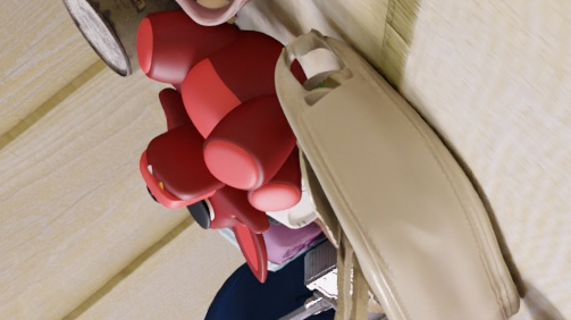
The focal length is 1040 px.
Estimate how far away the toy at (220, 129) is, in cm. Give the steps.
Edges: (254, 30), (258, 278)
Actual size ≈ 18.7 cm
Size in the image = √((258 − 254)² + (278 − 30)²) = 248 px
Distance from the camera = focal length × actual size / size in the image = 1040 × 18.7 / 248 = 78.4 cm
